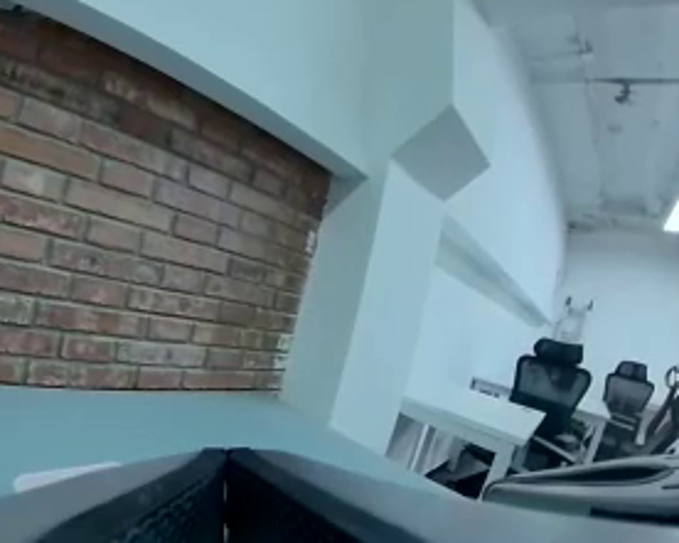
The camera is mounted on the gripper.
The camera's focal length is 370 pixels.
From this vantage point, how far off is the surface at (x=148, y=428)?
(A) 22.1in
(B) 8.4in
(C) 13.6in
(A)
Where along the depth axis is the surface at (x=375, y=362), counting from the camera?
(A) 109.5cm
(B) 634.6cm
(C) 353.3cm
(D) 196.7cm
(A)
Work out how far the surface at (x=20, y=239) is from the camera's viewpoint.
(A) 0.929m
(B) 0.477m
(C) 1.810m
(B)
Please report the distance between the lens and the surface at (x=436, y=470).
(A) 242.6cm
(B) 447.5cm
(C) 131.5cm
(A)
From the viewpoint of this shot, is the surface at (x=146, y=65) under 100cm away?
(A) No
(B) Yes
(B)
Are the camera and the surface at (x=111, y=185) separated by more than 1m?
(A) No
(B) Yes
(A)
